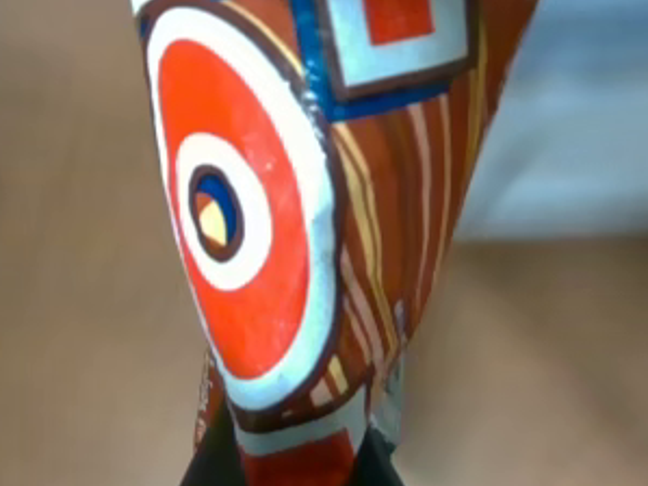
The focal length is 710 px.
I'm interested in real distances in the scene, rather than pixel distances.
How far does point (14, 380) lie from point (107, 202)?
0.064 meters

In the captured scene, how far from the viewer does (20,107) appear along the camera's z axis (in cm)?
23.5

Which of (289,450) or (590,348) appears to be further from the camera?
(590,348)

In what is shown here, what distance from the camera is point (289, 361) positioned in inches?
2.35

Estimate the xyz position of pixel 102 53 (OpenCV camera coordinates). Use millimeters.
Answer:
(-77, -66, 235)

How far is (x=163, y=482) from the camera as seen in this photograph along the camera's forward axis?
8.32 inches

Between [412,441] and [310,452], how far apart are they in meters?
0.148

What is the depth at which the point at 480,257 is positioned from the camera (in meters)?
0.210

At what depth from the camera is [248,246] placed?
5.7 centimetres

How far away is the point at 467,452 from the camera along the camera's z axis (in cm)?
20.3

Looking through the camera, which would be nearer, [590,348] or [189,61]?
[189,61]

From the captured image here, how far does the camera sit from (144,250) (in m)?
0.223

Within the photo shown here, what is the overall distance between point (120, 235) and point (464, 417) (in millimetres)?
119

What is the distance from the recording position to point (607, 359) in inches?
7.98

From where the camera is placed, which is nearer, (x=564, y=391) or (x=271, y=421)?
(x=271, y=421)

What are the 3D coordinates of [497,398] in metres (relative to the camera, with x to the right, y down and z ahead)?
(0.048, 0.043, 0.204)

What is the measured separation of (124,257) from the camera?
0.223 m

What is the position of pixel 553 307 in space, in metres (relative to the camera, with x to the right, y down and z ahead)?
(0.065, 0.018, 0.206)

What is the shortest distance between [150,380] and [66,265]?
47 mm

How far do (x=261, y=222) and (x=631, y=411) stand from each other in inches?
6.90

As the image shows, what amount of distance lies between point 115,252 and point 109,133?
1.60 inches
